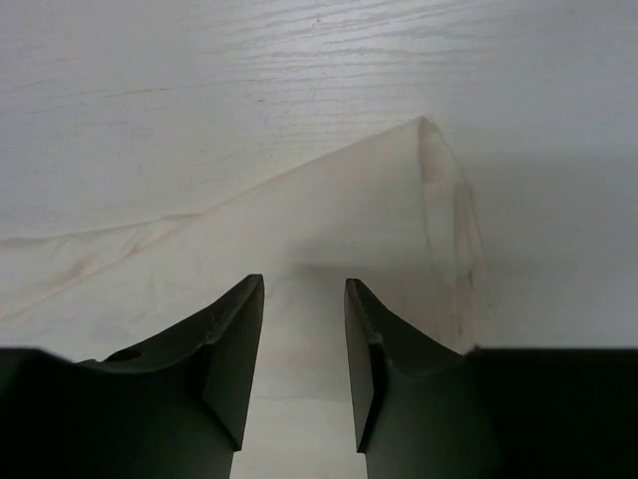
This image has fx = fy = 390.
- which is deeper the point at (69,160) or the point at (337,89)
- the point at (69,160)
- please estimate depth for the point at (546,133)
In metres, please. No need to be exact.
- ~0.16 metres
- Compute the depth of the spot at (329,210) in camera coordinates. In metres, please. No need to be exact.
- ~0.19 metres
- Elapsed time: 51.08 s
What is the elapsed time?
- The elapsed time is 51.08 s.
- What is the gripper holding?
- Nothing visible
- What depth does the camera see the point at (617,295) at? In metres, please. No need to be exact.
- ~0.17 metres
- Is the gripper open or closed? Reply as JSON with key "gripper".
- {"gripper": "open"}
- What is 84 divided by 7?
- It is 12
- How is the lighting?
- Dim and low contrast
